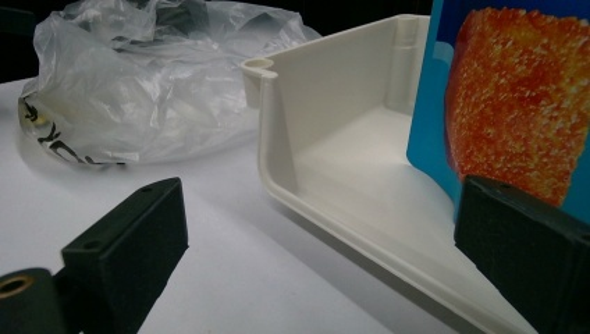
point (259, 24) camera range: 33 centimeters
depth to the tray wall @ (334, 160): 23 centimeters
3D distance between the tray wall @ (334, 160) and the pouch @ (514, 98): 12 centimeters
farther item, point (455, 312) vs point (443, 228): Point (443, 228)
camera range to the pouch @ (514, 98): 13 centimeters
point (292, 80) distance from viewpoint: 20 centimeters
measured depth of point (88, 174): 23 centimeters
